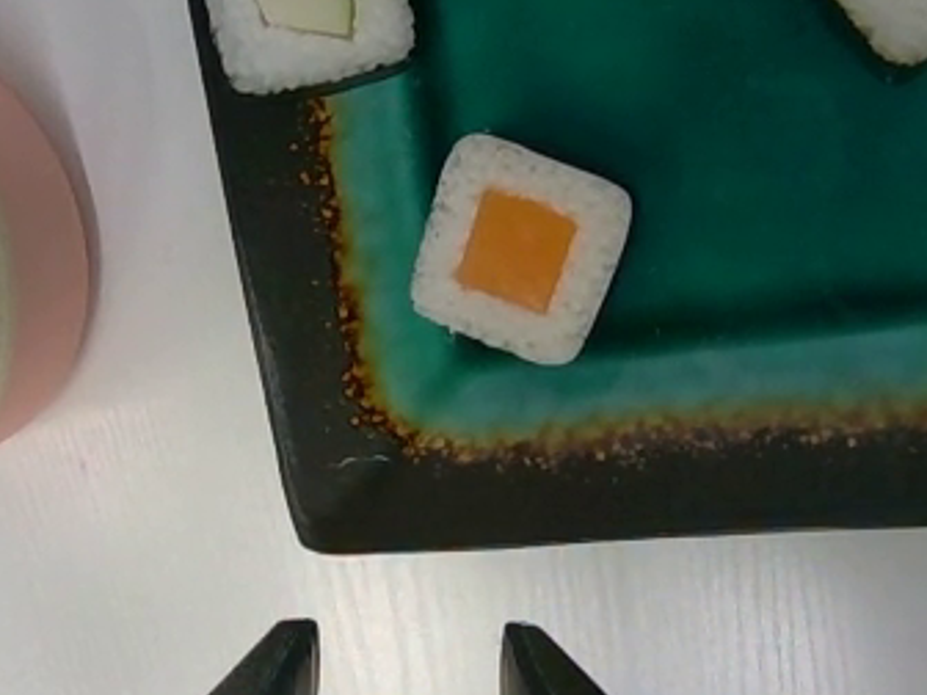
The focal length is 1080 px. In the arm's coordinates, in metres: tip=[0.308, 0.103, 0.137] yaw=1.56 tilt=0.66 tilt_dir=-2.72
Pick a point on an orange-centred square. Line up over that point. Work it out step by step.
Orange-centred square: at (522, 238)
Going straight down, the gripper lands at: (555, 465)
Error right in the picture: about -0.006 m
Error up in the picture: about 0.051 m
Picture right, in the arm's axes = (cos(yaw), sin(yaw)) = (cos(1.56), sin(1.56)) = (0.011, 1.000)
Picture up, in the arm's axes = (-sin(yaw), cos(yaw)) = (-1.000, 0.011)
Move = error right * picture right + error up * picture up = -0.006 * (0.011, 1.000) + 0.051 * (-1.000, 0.011) = (-0.051, -0.005) m
New position = tip + move = (0.308, 0.103) + (-0.051, -0.005) = (0.257, 0.098) m
Distance to move = sqrt((-0.051)^2 + (-0.005)^2) = 0.051 m
Already lined up (within 0.02 m)? 0.051 >= 0.02, so no
